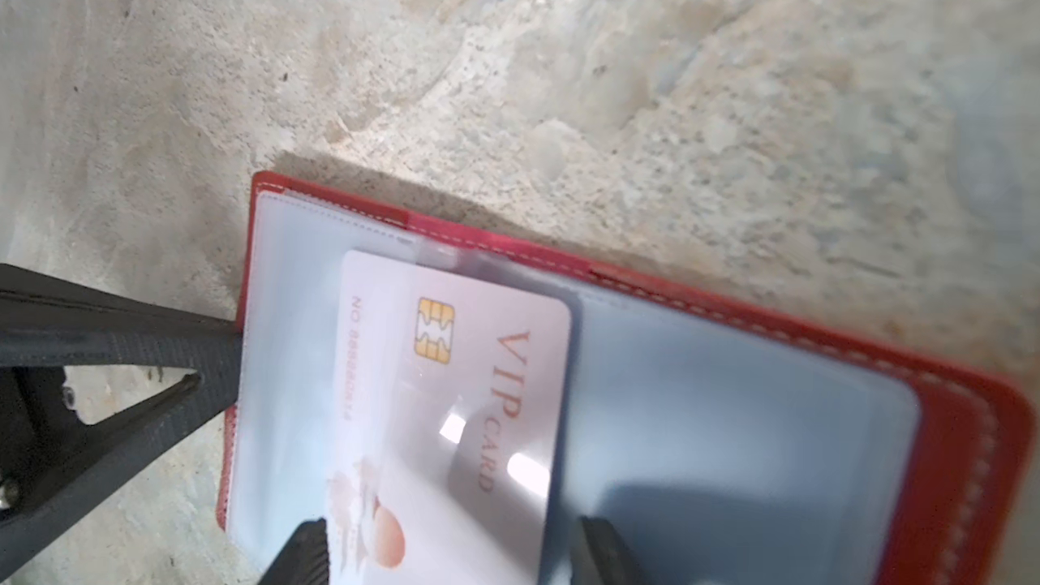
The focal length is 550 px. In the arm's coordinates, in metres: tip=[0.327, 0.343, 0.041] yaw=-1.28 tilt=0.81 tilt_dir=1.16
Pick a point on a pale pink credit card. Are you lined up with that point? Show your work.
Pale pink credit card: at (457, 406)
Where the gripper would land if it went straight down: (503, 513)
Offset right in the image ≈ -0.011 m
Offset up in the image ≈ 0.018 m
Image right, in the arm's axes = (cos(yaw), sin(yaw)) = (cos(-1.28), sin(-1.28)) = (0.287, -0.958)
Image up, in the arm's axes = (-sin(yaw), cos(yaw)) = (0.958, 0.287)
Move = offset right * image right + offset up * image up = -0.011 * (0.287, -0.958) + 0.018 * (0.958, 0.287) = (0.014, 0.016) m
Target = tip + move = (0.327, 0.343) + (0.014, 0.016) = (0.341, 0.359) m
Distance to move = sqrt(0.014^2 + 0.016^2) = 0.021 m
Lined up (within 0.02 m)? 0.021 >= 0.02, so no
